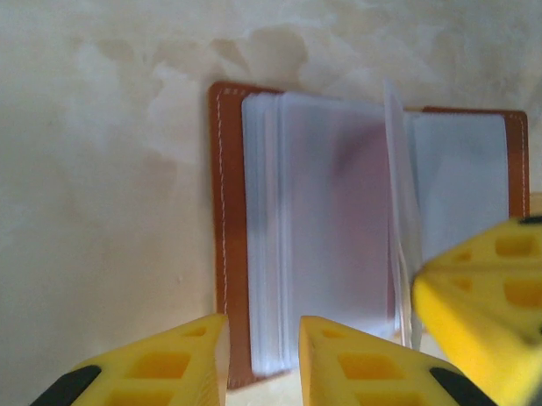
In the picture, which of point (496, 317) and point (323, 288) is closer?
point (496, 317)

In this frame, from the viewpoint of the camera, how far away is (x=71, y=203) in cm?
9.6

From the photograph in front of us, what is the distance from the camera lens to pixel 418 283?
105mm

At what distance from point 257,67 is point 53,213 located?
3.26 inches

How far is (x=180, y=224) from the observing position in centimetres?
11.2

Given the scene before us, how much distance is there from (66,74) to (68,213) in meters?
0.040

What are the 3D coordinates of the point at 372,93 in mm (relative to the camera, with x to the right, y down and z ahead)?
(45, -49, 155)

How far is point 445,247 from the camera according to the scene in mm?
171

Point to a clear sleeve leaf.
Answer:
(397, 195)

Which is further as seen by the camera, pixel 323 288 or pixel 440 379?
pixel 323 288

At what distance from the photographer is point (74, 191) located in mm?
97

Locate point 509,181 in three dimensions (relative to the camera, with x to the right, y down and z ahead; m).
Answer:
(0.137, -0.013, 0.200)

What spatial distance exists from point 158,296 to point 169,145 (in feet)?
0.159

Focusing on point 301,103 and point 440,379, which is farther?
point 301,103

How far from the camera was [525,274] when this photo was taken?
0.090m

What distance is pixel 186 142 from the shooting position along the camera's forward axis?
113 mm

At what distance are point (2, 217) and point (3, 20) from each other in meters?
0.052

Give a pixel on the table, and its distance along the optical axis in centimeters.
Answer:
[92,168], 9.9 centimeters

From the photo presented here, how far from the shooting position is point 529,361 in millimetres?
75

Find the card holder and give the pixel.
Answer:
[222, 212]
